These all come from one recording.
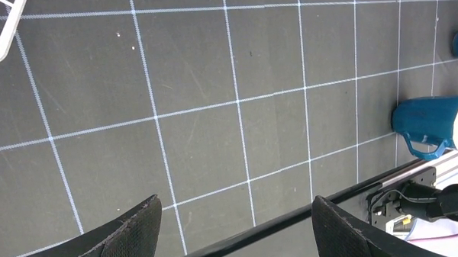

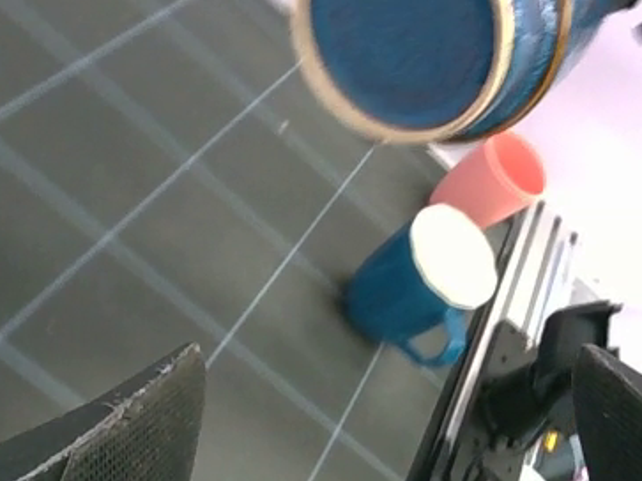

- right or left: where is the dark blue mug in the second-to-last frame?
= right
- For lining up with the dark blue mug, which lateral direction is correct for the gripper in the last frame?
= right
